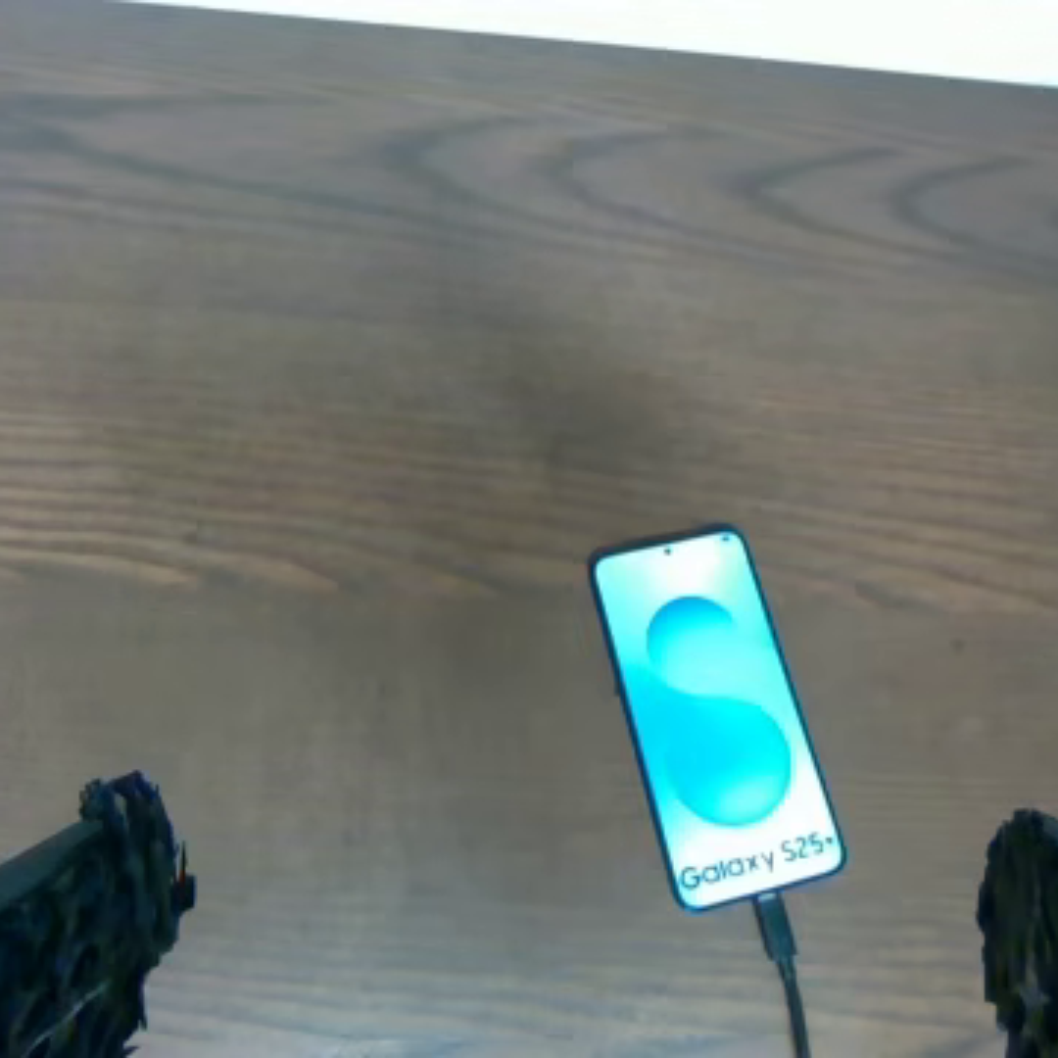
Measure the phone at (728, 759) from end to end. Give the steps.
Actual size ~ 16.0 cm
Edge pixels: (666, 537), (765, 891)
Apparent size = sqrt((765 - 666)**2 + (891 - 537)**2) = 368 px
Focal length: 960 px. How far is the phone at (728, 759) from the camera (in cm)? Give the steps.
Depth = focal length * actual size / apparent size = 960 * 16.0 / 368 = 41.7 cm
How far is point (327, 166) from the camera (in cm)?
52.3
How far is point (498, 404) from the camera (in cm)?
47.6
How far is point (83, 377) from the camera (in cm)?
45.8
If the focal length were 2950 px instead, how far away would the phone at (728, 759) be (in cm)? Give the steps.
Depth = focal length * actual size / apparent size = 2950 * 16.0 / 368 = 128.3 cm
